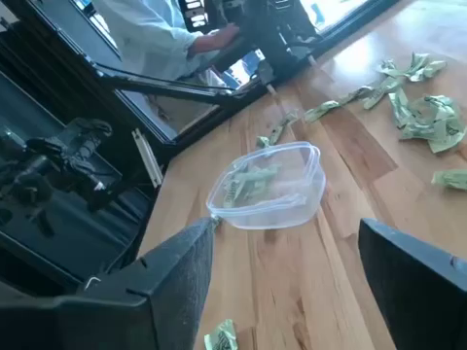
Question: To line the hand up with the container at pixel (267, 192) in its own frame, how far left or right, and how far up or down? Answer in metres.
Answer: 0.003 meters to the left and 0.102 meters down

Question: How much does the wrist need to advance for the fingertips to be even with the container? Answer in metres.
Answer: 0.262 meters

